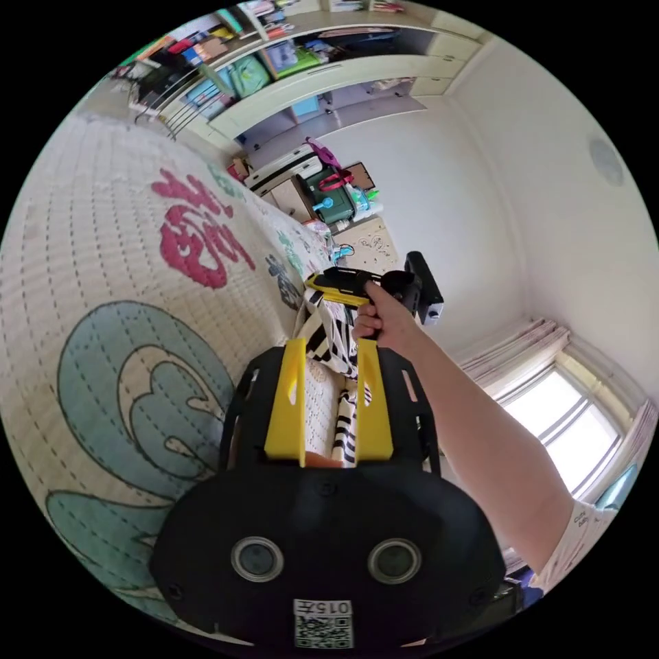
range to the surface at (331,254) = 158.4 centimetres
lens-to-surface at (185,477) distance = 6.5 centimetres
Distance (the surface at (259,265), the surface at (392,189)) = 271.1 centimetres
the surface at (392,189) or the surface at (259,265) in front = the surface at (259,265)
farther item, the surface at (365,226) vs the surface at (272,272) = the surface at (365,226)
